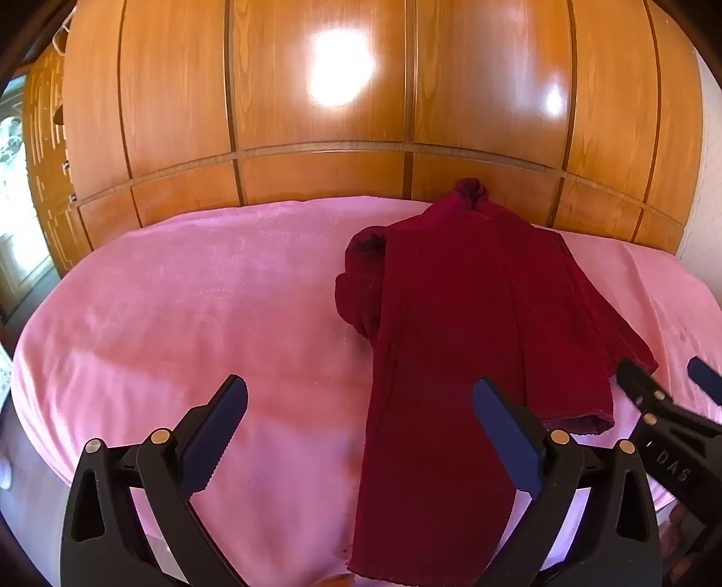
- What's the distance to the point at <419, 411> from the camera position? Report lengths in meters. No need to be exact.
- 0.20 m
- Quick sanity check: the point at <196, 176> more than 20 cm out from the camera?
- yes
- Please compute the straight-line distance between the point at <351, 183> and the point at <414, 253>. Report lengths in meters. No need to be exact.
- 0.32 m
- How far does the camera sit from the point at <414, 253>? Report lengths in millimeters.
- 331 mm
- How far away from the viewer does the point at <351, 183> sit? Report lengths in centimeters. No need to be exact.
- 57 cm
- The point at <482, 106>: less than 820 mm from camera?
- yes
